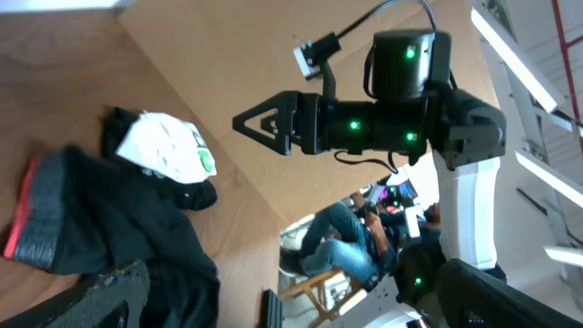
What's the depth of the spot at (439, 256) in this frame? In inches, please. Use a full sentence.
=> The distance from the camera to the spot at (439, 256) is 17.6 inches.
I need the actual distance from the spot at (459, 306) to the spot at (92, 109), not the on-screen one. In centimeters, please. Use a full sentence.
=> The spot at (459, 306) and the spot at (92, 109) are 64.9 centimeters apart.
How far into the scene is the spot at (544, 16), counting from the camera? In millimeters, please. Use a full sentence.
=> The estimated depth of the spot at (544, 16) from the camera is 2570 millimeters.
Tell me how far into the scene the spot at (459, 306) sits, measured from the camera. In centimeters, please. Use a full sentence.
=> In this image, the depth of the spot at (459, 306) is roughly 8.4 centimeters.
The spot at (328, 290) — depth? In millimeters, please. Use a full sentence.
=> In camera coordinates, the spot at (328, 290) has a depth of 2128 millimeters.
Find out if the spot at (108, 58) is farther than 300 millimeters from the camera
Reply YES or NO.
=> YES
